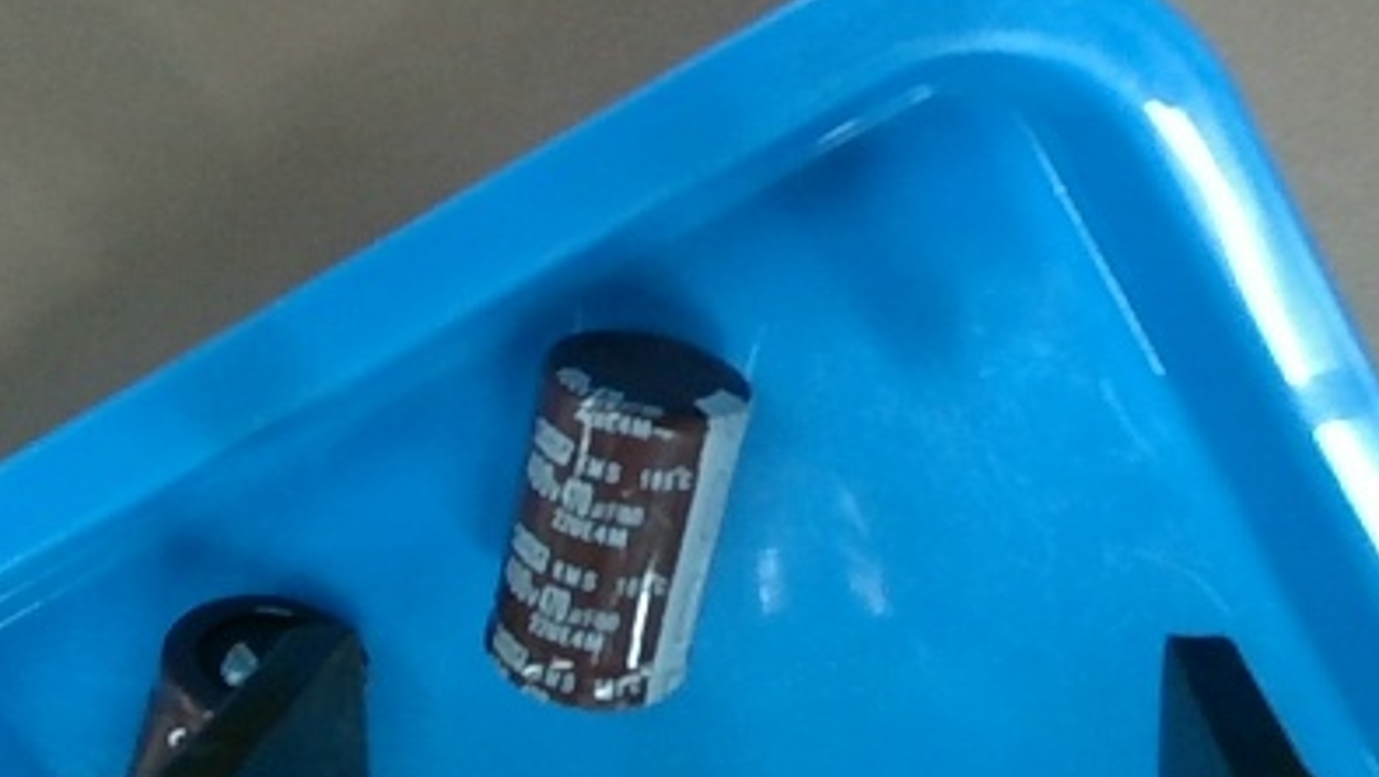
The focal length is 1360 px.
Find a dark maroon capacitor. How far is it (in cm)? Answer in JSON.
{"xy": [638, 428], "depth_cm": 17.5}
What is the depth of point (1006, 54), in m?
0.165
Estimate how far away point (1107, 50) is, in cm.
16.3
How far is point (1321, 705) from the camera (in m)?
0.222
